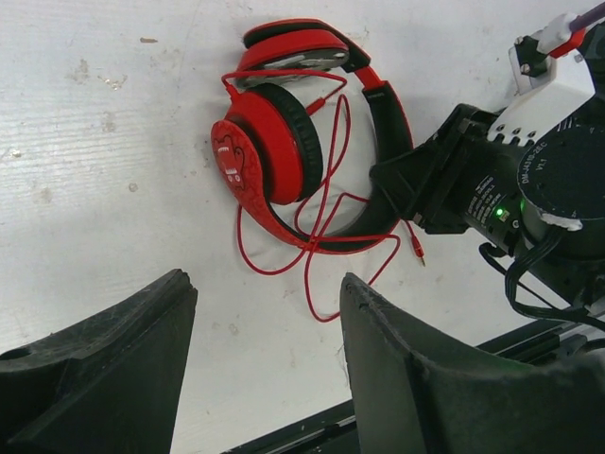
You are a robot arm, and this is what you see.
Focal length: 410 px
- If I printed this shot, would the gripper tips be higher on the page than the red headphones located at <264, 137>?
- No.
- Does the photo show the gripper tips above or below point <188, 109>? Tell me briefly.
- In the photo, the gripper tips are below point <188, 109>.
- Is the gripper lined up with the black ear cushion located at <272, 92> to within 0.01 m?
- no
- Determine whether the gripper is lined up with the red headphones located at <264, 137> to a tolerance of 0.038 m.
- no
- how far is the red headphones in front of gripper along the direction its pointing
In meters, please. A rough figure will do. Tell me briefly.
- 0.15 m in the pointing direction.
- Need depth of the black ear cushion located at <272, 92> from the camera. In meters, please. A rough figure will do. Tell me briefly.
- It's 0.29 m away.
